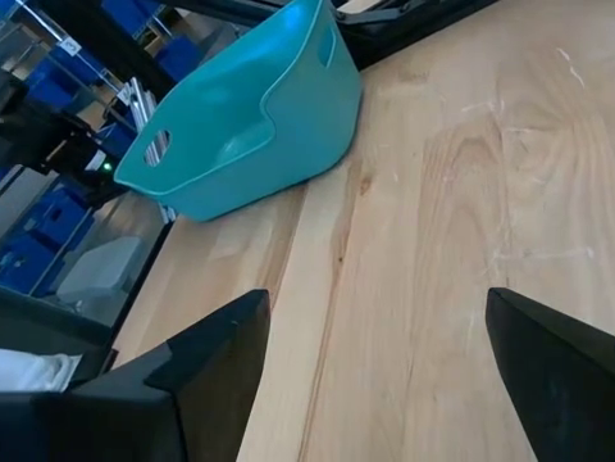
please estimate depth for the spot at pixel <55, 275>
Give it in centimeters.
Close to 287.9 cm.
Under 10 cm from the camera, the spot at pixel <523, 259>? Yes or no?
no
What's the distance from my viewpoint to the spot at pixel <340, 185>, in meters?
Approximately 0.289 m.
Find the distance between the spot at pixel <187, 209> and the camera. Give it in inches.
14.2 in from the camera.
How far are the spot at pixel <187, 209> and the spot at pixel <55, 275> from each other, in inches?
My estimate is 117.4 in.
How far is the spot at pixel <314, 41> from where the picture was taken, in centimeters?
Somewhere near 27.0 cm.
